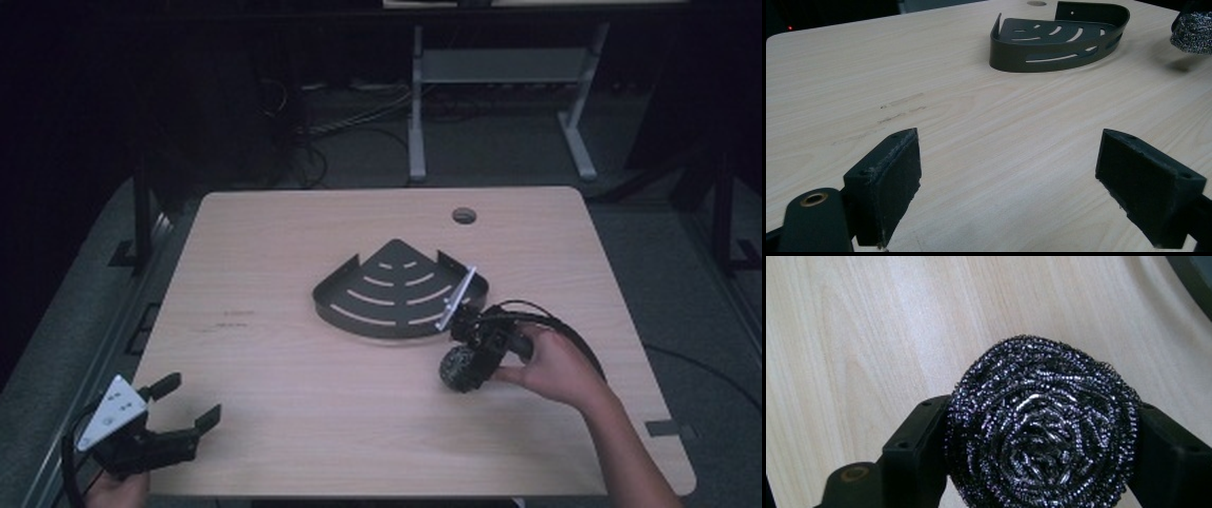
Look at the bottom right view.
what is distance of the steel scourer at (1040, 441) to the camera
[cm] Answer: 6.2
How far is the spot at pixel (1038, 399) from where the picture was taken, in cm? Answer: 6.3
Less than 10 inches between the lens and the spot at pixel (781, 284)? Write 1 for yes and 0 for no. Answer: 1
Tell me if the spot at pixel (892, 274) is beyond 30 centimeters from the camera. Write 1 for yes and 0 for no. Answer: 0
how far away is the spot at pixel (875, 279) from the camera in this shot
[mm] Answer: 162
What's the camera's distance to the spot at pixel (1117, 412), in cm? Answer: 6.4
